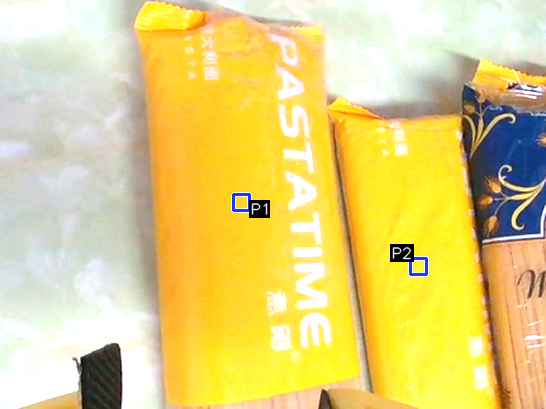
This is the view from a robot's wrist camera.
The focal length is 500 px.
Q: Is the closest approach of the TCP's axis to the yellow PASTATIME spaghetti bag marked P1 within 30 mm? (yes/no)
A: yes
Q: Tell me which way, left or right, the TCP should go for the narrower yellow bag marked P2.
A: right
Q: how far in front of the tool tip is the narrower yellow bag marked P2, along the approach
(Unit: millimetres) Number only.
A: 111
